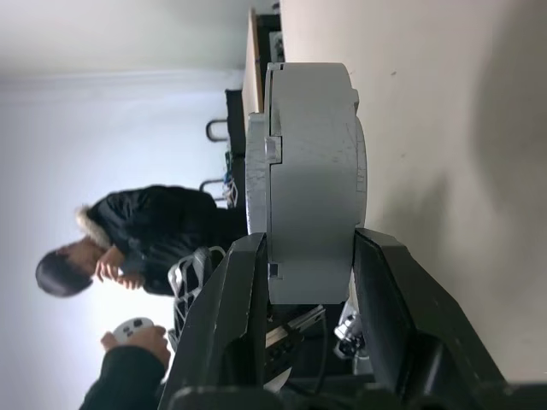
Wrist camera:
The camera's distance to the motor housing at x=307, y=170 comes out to 9 cm.
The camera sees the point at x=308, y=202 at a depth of 9 cm.
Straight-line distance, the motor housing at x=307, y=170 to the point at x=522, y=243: 11 cm.
